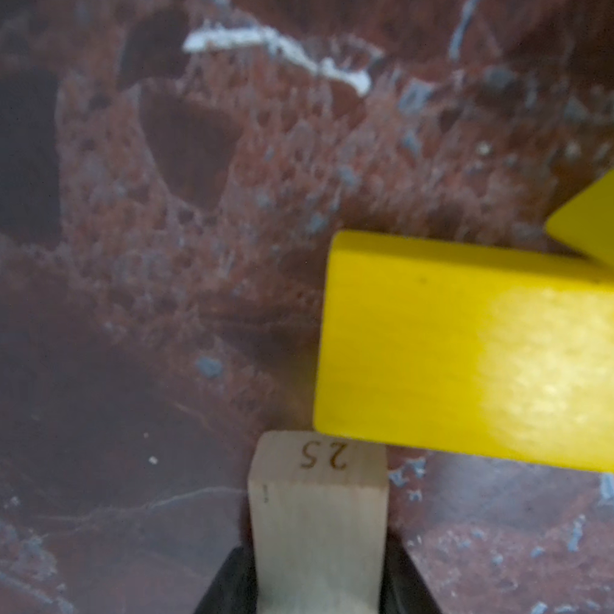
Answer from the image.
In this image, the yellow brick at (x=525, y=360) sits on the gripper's right.
